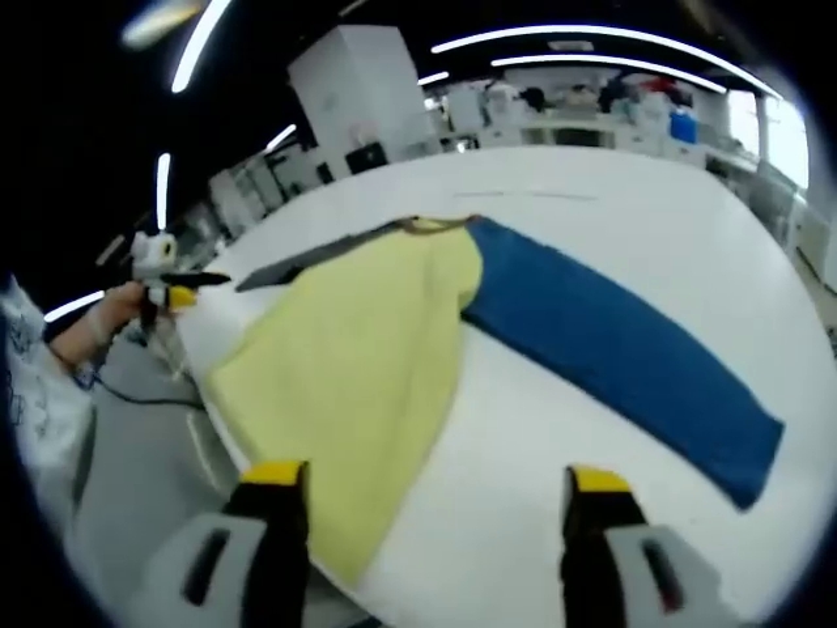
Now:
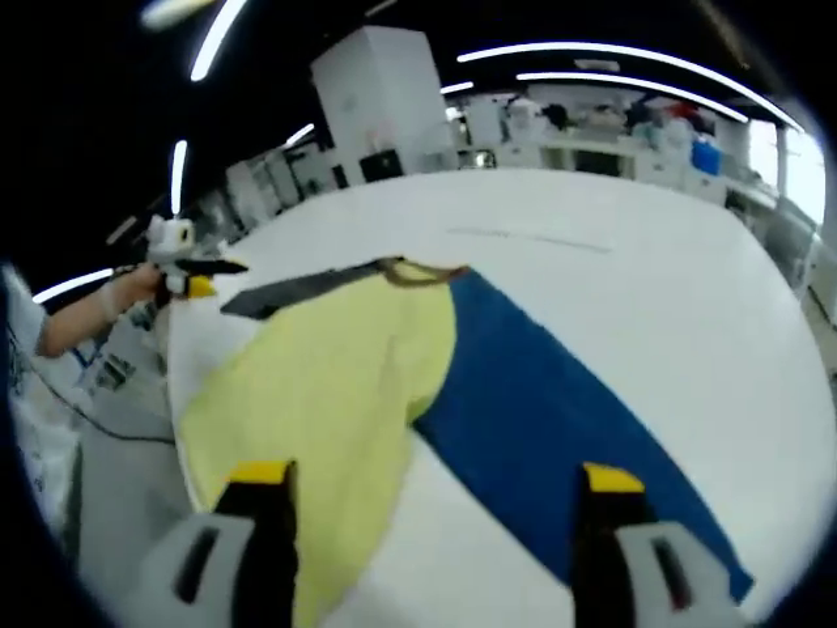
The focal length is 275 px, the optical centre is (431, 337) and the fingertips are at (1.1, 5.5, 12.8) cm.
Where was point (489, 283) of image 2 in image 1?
[499, 224]
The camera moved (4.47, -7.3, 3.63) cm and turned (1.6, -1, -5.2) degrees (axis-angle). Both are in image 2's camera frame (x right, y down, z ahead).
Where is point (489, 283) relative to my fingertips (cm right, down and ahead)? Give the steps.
In image 1: (499, 224)
Lens distortion: too large to triangulate
Depth ~ 30.6 cm
Right of the camera ~ 6.7 cm
Down from the camera ~ -6.2 cm
Offset = (right, down, depth) - fingertips = (6.7, -6.2, 30.6) - (1.1, 5.5, 12.8) = (5.6, -11.7, 17.8) cm
Between the fingers? no
